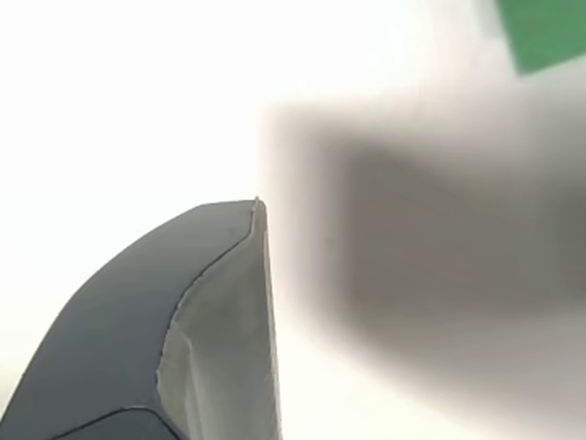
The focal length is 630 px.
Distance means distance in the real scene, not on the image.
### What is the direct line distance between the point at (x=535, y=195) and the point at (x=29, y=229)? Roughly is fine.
It's about 8 inches.

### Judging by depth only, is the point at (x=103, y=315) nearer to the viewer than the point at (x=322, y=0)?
yes

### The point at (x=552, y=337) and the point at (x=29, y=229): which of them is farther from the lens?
The point at (x=29, y=229), by depth.

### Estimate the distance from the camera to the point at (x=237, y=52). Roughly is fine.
8 inches.

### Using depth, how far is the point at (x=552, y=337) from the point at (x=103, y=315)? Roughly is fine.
~7 inches

